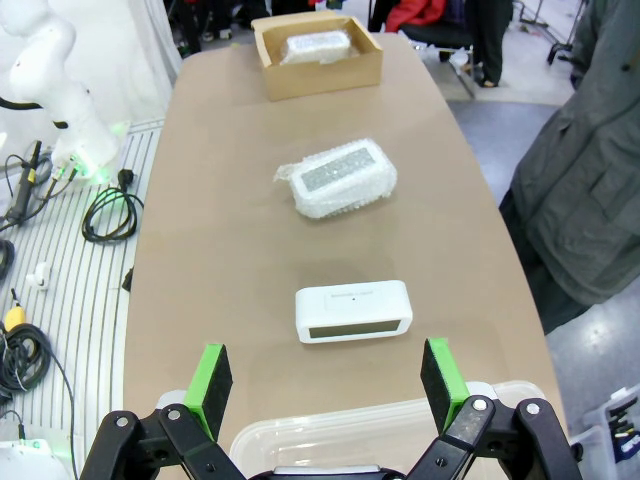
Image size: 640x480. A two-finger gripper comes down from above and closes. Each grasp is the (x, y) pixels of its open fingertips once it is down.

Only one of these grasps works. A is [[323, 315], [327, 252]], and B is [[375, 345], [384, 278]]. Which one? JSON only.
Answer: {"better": "B", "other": "finger_hits_object"}

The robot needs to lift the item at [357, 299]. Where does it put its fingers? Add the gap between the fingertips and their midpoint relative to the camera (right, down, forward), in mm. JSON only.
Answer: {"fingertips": [[354, 280], [355, 347]], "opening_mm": 87, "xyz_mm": [41, 78, 435]}

